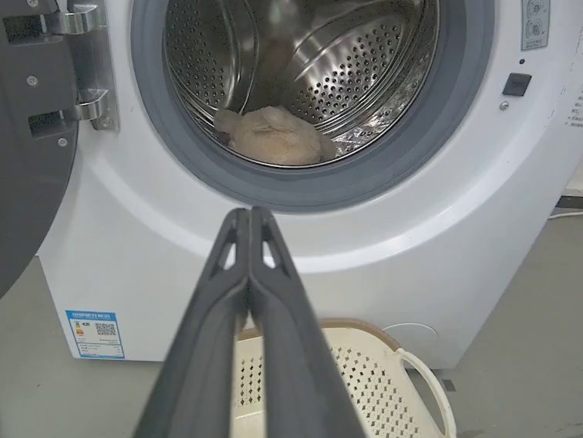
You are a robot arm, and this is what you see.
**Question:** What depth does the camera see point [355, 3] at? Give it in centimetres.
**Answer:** 67.3 centimetres.

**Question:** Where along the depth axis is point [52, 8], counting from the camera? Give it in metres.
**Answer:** 0.260 metres.

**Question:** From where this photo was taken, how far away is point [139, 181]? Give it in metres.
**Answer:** 0.412 metres.

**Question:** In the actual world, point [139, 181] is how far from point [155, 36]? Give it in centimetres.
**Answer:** 16.0 centimetres.

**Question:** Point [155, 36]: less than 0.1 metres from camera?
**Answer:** No.

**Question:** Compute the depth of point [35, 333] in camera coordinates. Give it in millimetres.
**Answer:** 619 millimetres.

